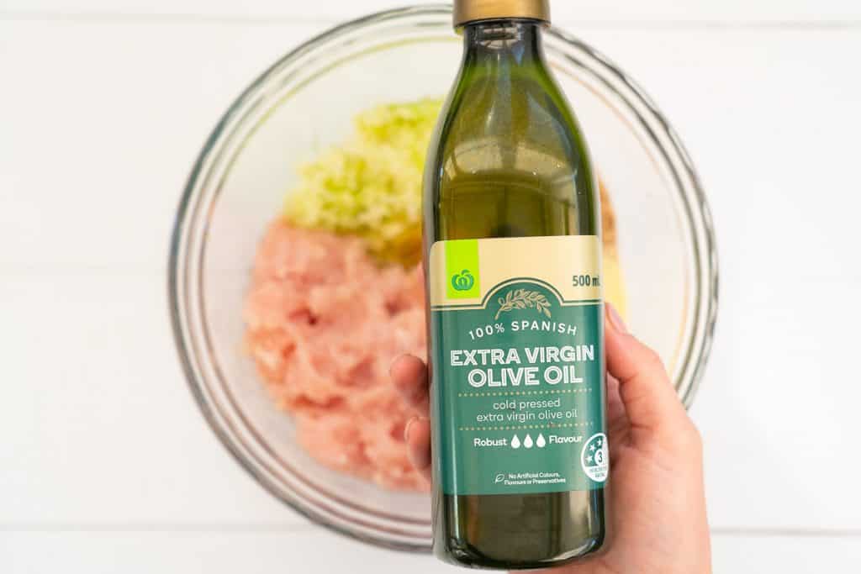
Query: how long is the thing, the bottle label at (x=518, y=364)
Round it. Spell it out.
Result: Ten centimetres
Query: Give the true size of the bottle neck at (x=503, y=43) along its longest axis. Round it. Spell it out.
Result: Three centimetres
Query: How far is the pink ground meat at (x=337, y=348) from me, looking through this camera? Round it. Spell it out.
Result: Fifty-nine centimetres
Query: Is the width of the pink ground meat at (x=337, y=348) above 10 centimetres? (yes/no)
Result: No
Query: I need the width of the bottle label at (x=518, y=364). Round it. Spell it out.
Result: Six centimetres
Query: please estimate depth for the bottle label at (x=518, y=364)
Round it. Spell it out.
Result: Forty-eight centimetres
